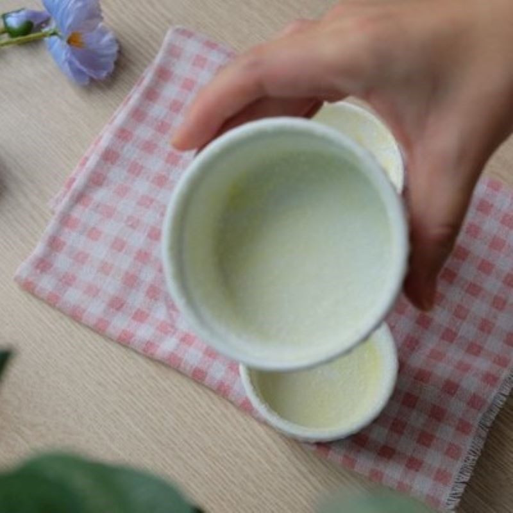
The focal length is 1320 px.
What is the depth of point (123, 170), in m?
0.64
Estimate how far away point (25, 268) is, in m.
0.63
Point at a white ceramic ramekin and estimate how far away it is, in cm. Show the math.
Pixel: (206, 224)
Endpoints: (254, 366), (281, 118)
Apparent size = √((281 − 254)² + (366 − 118)²) = 249 px
Physical size ≈ 9.0 cm
Depth = focal length × physical size ÷ apparent size = 1320 × 9.0 ÷ 249 = 47.7 cm
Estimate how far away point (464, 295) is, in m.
0.62
